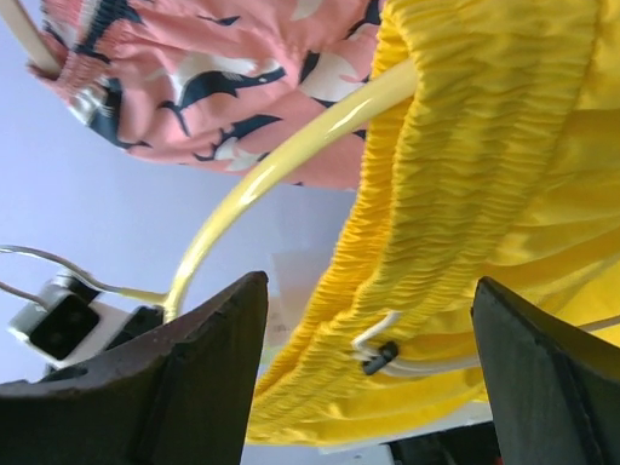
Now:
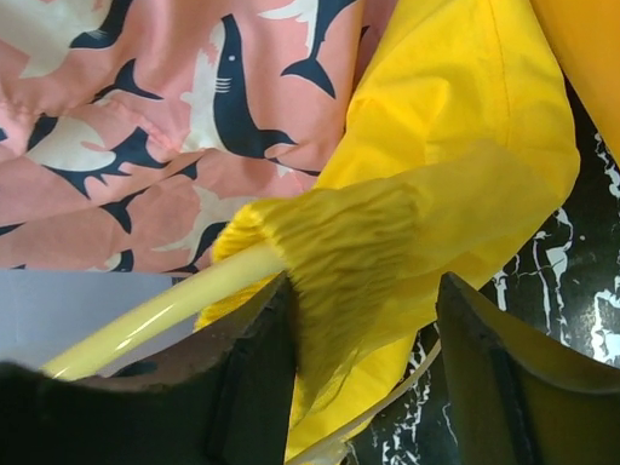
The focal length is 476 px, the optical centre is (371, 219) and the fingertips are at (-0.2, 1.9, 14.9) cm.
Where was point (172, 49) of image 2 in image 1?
out of view
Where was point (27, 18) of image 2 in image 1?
out of view
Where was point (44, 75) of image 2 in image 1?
[308, 16]
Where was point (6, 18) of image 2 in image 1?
out of view
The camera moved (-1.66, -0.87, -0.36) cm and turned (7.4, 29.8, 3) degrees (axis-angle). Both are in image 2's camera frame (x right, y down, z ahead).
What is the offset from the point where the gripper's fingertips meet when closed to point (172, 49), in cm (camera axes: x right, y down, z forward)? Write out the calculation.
Match in image 1: out of view, so can't triangulate
Estimated depth ≈ 31.8 cm
Right of the camera ≈ -13.4 cm
Down from the camera ≈ -11.5 cm
Offset = (right, down, depth) − fingertips = (-13.4, -11.5, 31.8) − (-0.2, 1.9, 14.9) = (-13.2, -13.4, 16.9) cm
Would the fingertips close on that exact spot? no
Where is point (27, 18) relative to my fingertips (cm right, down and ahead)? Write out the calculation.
Match in image 1: out of view, so can't triangulate
Estimated depth ≈ 25.5 cm
Right of the camera ≈ -18.7 cm
Down from the camera ≈ -10.9 cm
Offset = (right, down, depth) − fingertips = (-18.7, -10.9, 25.5) − (-0.2, 1.9, 14.9) = (-18.5, -12.8, 10.6) cm
Would the fingertips close on that exact spot? no
